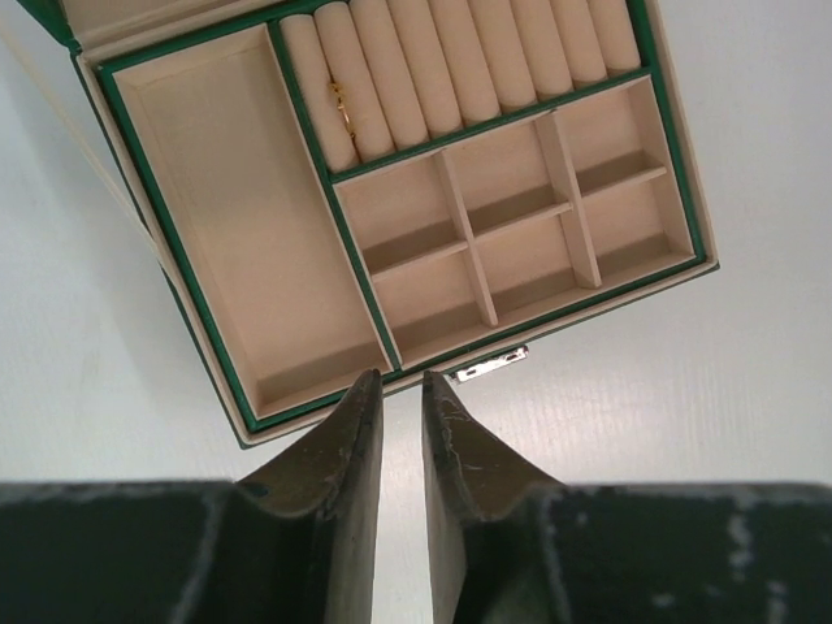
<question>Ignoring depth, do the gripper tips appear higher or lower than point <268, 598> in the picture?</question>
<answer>higher</answer>
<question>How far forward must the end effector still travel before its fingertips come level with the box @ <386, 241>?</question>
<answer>3.9 in</answer>
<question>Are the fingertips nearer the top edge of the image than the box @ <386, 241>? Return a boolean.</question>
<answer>false</answer>
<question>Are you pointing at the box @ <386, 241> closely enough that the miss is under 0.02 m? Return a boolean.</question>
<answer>false</answer>
